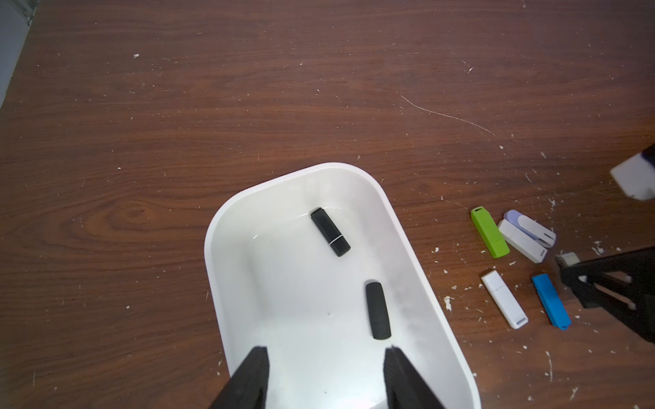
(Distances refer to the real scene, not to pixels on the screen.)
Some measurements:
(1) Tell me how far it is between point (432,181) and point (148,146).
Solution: 366 mm
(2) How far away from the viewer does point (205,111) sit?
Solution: 312 mm
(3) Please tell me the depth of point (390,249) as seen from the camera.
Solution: 223 mm
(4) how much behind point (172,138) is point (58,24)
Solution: 51 mm
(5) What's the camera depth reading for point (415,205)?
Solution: 285 mm
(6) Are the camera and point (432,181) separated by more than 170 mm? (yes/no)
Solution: yes
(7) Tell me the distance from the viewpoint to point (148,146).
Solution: 292 mm
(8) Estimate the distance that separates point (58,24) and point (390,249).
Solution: 570 mm
